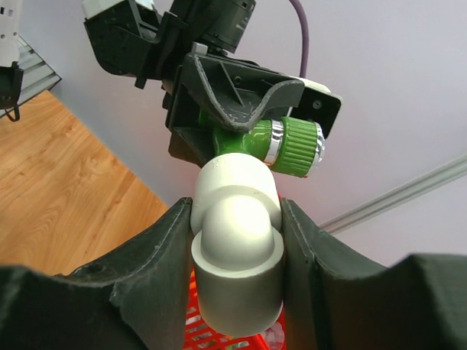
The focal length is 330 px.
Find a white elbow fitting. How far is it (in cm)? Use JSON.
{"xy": [238, 244], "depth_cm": 10.8}
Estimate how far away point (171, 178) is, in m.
0.870
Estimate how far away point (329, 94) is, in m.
0.290
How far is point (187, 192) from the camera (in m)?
0.891
